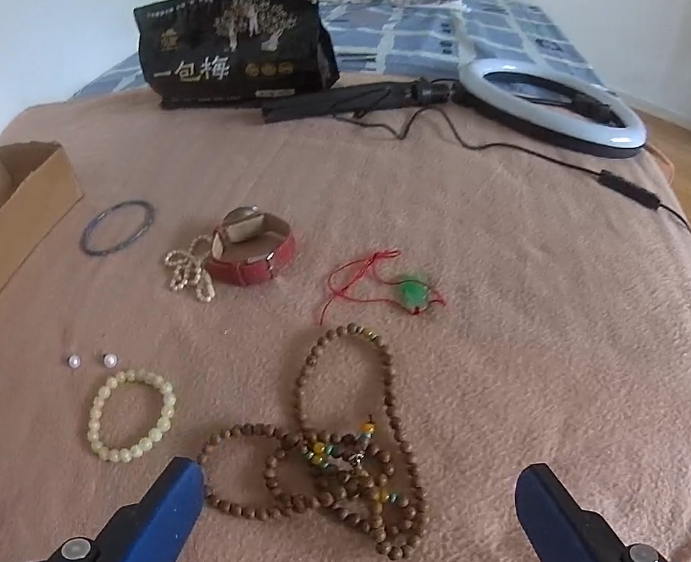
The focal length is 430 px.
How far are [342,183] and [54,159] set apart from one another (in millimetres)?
275

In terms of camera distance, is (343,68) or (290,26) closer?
(290,26)

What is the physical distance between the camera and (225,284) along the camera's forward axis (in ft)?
0.935

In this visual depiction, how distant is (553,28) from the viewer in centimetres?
90.5

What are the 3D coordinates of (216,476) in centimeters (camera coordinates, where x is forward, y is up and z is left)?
(19.6, -9.8, 6.7)

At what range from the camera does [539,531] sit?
81mm

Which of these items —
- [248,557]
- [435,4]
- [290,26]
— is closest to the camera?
[248,557]

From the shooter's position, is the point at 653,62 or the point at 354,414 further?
the point at 653,62

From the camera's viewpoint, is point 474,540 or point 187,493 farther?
point 474,540

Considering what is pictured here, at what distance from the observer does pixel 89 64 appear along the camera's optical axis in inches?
28.09

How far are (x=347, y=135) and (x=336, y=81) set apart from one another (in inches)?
4.74

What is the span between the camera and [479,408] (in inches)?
8.50

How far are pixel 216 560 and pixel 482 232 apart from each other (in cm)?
27.8

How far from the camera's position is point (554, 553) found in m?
0.073

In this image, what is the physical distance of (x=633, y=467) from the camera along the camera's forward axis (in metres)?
0.185

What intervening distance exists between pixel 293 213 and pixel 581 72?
682mm

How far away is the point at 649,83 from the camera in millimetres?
1222

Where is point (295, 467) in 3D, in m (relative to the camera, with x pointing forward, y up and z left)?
(0.199, -0.093, 0.026)

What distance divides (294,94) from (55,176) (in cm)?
26.9

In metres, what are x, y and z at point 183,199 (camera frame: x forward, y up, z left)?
(0.356, 0.075, 0.142)

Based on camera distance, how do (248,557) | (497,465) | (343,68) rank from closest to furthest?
(248,557)
(497,465)
(343,68)

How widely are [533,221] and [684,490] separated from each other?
0.231 meters

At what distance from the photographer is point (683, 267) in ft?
0.959
